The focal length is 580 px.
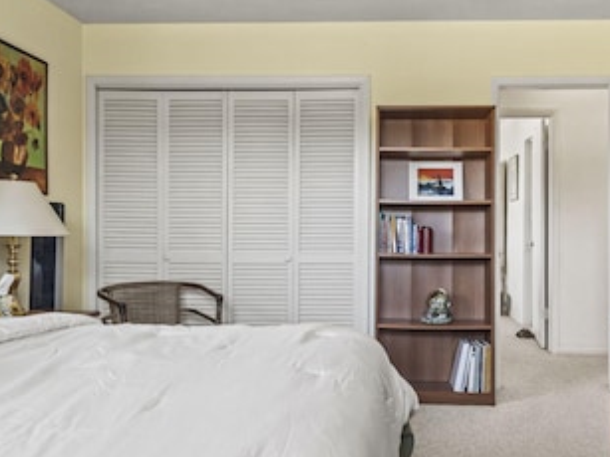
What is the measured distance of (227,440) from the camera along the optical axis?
1038 mm

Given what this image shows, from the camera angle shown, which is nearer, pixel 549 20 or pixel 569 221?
pixel 549 20

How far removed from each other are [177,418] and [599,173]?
5.01m

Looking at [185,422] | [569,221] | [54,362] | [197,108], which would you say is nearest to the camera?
[185,422]

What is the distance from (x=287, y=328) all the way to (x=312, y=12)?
96.7 inches

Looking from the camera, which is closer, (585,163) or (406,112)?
(406,112)

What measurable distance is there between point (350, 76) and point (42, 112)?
1.96m

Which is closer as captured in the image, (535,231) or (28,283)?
(28,283)

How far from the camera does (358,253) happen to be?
4.06 metres

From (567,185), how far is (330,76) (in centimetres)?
259

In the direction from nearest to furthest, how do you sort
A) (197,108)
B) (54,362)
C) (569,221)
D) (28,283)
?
(54,362)
(28,283)
(197,108)
(569,221)

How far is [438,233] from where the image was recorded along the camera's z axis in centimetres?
403

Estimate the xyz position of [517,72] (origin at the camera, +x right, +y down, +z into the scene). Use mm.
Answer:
(1453, -1054, 3849)

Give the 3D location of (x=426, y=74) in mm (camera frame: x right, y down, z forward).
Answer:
(848, -1053, 3966)

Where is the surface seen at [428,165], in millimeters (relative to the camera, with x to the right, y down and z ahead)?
(867, -429, 3971)

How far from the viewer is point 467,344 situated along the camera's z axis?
12.1 ft

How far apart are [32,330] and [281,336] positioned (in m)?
0.89

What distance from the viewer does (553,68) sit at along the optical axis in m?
3.81

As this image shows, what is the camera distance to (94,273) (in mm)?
4310

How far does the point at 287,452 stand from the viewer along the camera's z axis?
997 mm

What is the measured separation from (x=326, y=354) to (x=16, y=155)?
259 centimetres

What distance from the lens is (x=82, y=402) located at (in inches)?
51.2

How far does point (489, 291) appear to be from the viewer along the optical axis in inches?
147
